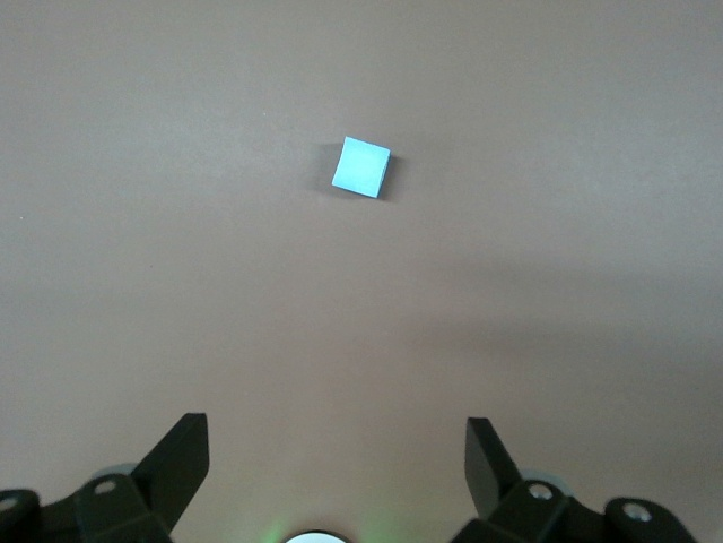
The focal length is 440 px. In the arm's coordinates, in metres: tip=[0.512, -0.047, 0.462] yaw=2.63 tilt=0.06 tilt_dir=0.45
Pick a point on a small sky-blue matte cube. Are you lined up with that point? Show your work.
Small sky-blue matte cube: pixel (363, 163)
Spot straight below the gripper: (368, 276)
Gap right in the picture ≈ -0.002 m
Gap up in the picture ≈ 0.148 m
Picture right, in the arm's axes = (cos(yaw), sin(yaw)) = (cos(2.63), sin(2.63)) = (-0.872, 0.490)
Picture up, in the arm's axes = (-sin(yaw), cos(yaw)) = (-0.490, -0.872)
Move = gap right × picture right + gap up × picture up = -0.002 × (-0.872, 0.490) + 0.148 × (-0.490, -0.872) = (-0.071, -0.130) m
Target = tip + move = (0.512, -0.047) + (-0.071, -0.130) = (0.441, -0.177) m
Length of the move = √((-0.071)² + (-0.130)²) = 0.148 m
Lined up (within 0.02 m)? 0.148 ≥ 0.02, so no
